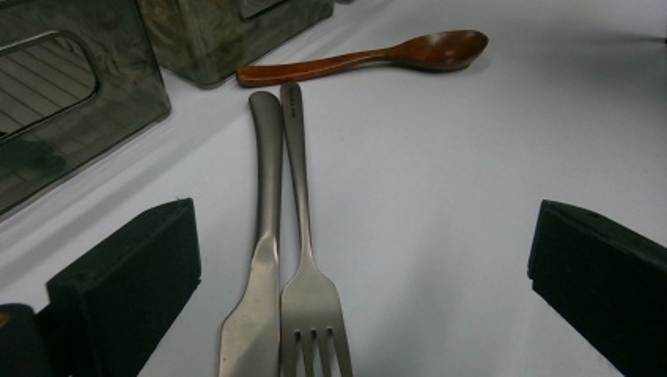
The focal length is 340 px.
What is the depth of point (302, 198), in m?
0.164
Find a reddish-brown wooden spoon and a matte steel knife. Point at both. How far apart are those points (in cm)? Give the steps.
Reddish-brown wooden spoon: at (370, 55), depth ≈ 23.7 cm
Matte steel knife: at (263, 259), depth ≈ 14.4 cm
Difference across the image ≈ 13.4 cm
Depth difference = 23.7 - 14.4 = 9.3 cm
Total distance = √(difference across the image² + depth difference²) = √(13.4² + 9.3²) = 16.3 cm
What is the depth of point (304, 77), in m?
0.228
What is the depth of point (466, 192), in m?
0.179
